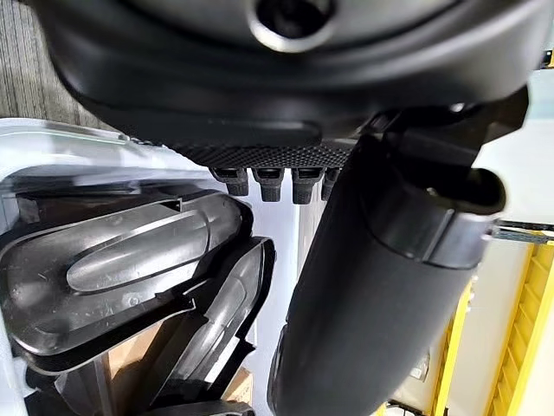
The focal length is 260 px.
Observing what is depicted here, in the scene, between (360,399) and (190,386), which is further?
(190,386)

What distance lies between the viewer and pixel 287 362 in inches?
2.66

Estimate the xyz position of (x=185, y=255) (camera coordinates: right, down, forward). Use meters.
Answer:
(-0.126, 0.045, 0.315)

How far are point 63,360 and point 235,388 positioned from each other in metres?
0.271

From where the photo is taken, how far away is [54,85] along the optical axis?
0.504 m

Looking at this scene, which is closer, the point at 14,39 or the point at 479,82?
the point at 479,82

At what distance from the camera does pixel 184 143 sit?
0.067 meters

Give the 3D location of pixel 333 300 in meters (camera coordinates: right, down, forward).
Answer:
(0.010, 0.018, 0.057)

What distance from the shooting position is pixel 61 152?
6.14 inches

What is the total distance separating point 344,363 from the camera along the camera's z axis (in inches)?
2.36

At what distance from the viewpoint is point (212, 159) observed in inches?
3.69

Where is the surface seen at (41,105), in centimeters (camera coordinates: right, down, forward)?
(-47.4, -21.5, 49.1)

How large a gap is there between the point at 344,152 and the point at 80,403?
14.95 inches

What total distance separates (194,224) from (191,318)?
11.6cm

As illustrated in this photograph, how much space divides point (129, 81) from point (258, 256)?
14.24 inches

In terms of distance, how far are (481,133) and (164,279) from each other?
31.9 centimetres

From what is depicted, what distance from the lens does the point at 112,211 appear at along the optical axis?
0.807 feet

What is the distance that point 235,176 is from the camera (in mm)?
138

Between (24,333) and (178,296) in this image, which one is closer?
(24,333)

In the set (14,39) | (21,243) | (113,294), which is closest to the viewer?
(21,243)

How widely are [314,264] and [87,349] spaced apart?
0.920 feet

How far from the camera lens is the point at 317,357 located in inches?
2.42

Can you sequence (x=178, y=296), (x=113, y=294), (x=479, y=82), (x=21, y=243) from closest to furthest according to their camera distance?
(x=479, y=82) < (x=21, y=243) < (x=113, y=294) < (x=178, y=296)
